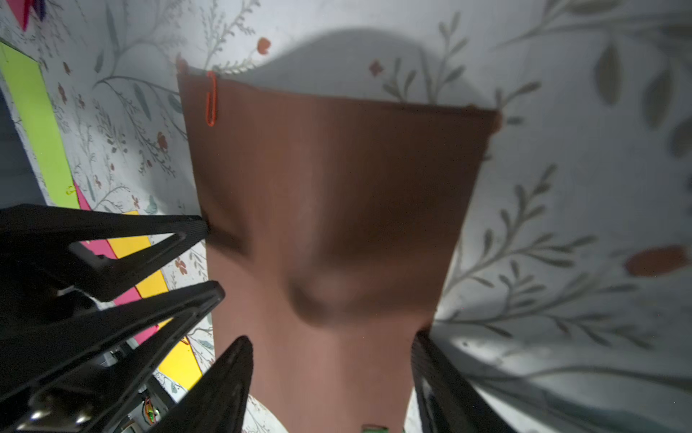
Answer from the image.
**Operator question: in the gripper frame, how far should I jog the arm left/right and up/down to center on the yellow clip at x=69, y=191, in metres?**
0.339 meters left; 0.026 meters down

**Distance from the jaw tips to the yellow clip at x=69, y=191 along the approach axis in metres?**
about 0.220 meters

